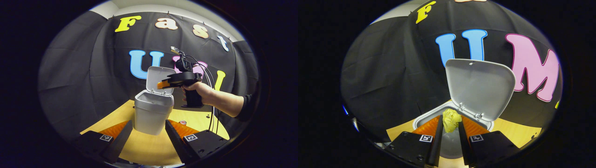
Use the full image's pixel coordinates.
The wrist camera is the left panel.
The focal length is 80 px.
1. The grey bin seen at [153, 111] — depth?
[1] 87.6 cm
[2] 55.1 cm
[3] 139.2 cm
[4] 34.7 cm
[4] 34.7 cm
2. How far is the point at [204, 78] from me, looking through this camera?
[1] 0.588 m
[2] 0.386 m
[1] 0.588 m
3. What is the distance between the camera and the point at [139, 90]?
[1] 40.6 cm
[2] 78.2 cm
[2] 78.2 cm
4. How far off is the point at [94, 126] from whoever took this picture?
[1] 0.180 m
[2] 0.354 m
[2] 0.354 m
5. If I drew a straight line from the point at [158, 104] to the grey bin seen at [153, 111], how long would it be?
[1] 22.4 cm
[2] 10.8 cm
[1] 22.4 cm
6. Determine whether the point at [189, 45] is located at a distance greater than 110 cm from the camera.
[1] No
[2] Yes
[1] No
